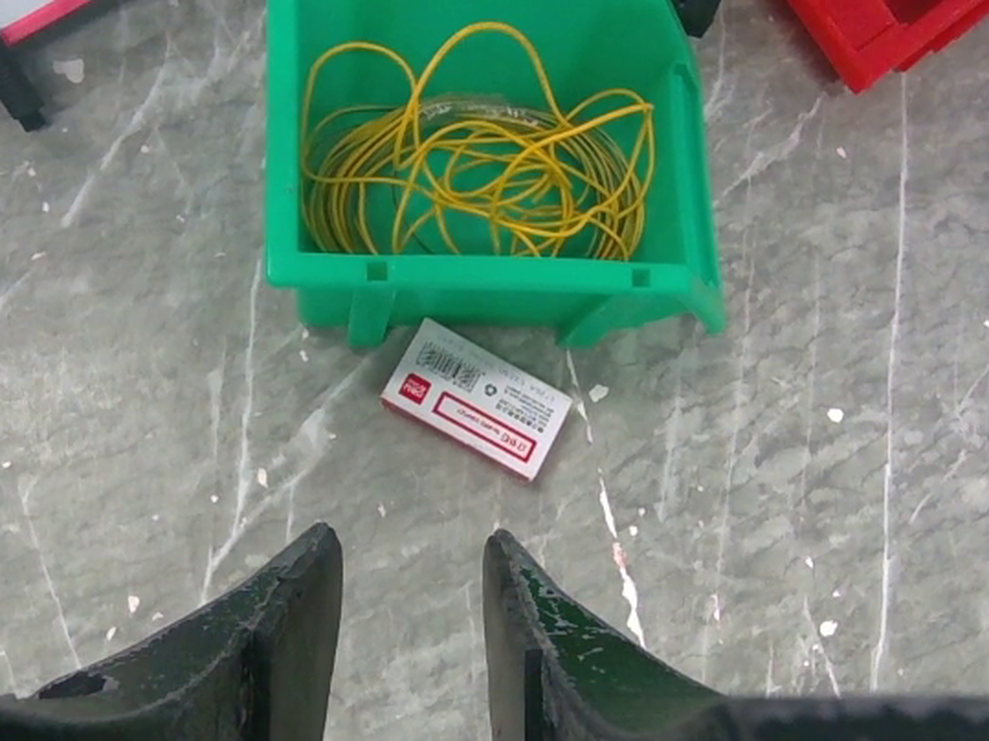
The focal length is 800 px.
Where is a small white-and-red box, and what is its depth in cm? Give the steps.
Location: (476, 398)
Opposite edges: (403, 359), (554, 441)
Span in the image = sqrt((554 - 403)**2 + (441 - 359)**2) = 172 px
Actual span ~ 6.8 cm
Distance from the camera = focal length * actual span / span in the image = 800 * 6.8 / 172 = 31.6 cm
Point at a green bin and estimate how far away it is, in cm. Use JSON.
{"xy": [492, 292], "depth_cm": 28.3}
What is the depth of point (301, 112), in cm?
28.4
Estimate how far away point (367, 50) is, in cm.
29.6
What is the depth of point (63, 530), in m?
0.30
